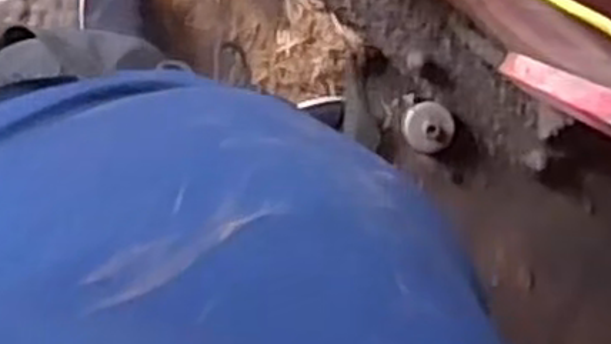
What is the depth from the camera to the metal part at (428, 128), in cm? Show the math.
Opposite edges: (428, 100), (428, 157)
True size across the line of sight ≈ 8.7 cm
Size in pixels = 157 - 100 = 57 px
Focal length ≈ 1010 px
Depth = focal length · true size / size in pixels = 1010 · 8.7 / 57 = 154.2 cm
